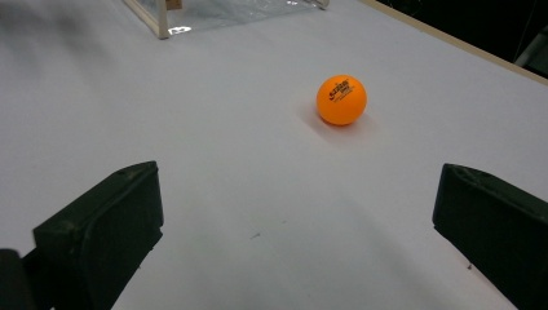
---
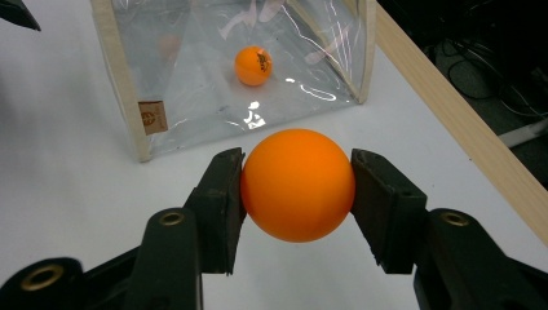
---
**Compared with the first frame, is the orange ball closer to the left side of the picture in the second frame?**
yes

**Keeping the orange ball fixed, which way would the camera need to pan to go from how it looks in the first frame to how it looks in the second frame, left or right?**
right

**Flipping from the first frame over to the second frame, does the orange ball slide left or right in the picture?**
left

